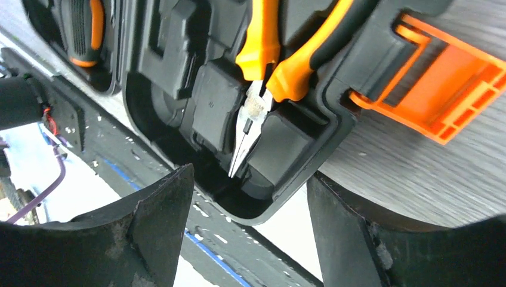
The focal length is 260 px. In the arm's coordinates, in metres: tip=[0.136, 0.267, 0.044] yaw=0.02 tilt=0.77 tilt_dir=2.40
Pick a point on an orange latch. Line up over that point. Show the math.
Orange latch: at (460, 84)
Where the gripper would land: (254, 170)
Offset right in the picture ≈ 0.086 m
Offset up in the picture ≈ 0.056 m
Picture right, in the arm's axes = (cos(yaw), sin(yaw)) = (cos(0.02), sin(0.02)) = (1.000, 0.020)
Picture up, in the arm's axes = (-sin(yaw), cos(yaw)) = (-0.020, 1.000)
Move = offset right · picture right + offset up · picture up = 0.086 · (1.000, 0.020) + 0.056 · (-0.020, 1.000) = (0.085, 0.058) m
Target = tip + move = (0.136, 0.267) + (0.085, 0.058) = (0.221, 0.325) m
Distance to move = √(0.085² + 0.058²) = 0.103 m
Lined up before the move (within 0.02 m)? 0.103 ≥ 0.02, so no
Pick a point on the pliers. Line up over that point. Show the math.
Pliers: at (280, 88)
Where the gripper would land: (254, 170)
Offset right in the picture ≈ 0.015 m
Offset up in the picture ≈ 0.050 m
Picture right, in the arm's axes = (cos(yaw), sin(yaw)) = (cos(0.02), sin(0.02)) = (1.000, 0.020)
Picture up, in the arm's axes = (-sin(yaw), cos(yaw)) = (-0.020, 1.000)
Move = offset right · picture right + offset up · picture up = 0.015 · (1.000, 0.020) + 0.050 · (-0.020, 1.000) = (0.014, 0.050) m
Target = tip + move = (0.136, 0.267) + (0.014, 0.050) = (0.150, 0.317) m
Distance to move = √(0.014² + 0.050²) = 0.052 m
Lined up before the move (within 0.02 m)? 0.052 ≥ 0.02, so no
